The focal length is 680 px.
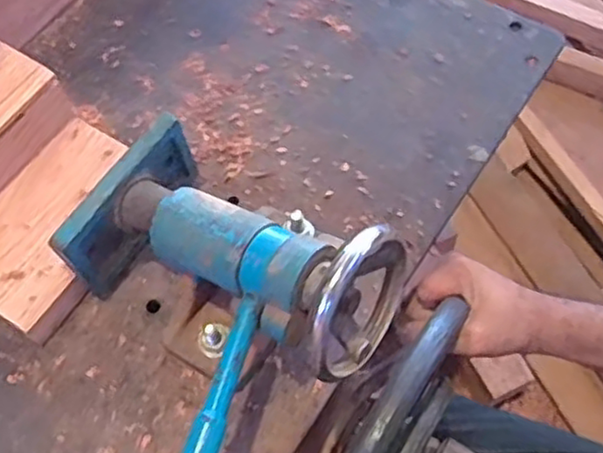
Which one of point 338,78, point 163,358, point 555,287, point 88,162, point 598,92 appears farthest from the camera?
point 598,92

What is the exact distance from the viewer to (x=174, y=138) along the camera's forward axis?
49.1 centimetres

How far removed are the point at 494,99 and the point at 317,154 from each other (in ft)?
0.513

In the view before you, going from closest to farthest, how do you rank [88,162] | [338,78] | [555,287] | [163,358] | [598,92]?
[163,358] → [88,162] → [338,78] → [555,287] → [598,92]

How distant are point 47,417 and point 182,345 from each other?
4.13 inches

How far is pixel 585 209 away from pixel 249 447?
0.892 m

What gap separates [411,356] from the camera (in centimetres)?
45.9

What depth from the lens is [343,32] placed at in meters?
0.608

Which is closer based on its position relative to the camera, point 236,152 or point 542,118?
point 236,152

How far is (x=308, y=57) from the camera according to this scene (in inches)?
23.50

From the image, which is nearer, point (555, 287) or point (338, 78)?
point (338, 78)

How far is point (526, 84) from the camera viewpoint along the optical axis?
0.578m

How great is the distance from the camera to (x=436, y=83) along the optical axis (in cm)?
58.1

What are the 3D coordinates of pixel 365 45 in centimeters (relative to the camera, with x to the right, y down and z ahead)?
(5.7, -15.9, 60.3)

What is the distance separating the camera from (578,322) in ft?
1.679

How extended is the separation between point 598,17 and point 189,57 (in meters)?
0.909

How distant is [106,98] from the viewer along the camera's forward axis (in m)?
0.593

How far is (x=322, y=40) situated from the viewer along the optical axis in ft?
1.982

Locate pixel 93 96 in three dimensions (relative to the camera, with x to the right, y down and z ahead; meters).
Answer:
(-0.180, -0.112, 0.593)

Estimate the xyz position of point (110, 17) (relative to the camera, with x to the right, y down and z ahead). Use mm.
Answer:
(-175, -191, 631)

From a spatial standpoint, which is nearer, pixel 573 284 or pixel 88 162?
pixel 88 162

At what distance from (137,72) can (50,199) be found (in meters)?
0.153

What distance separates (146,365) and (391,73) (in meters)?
0.319
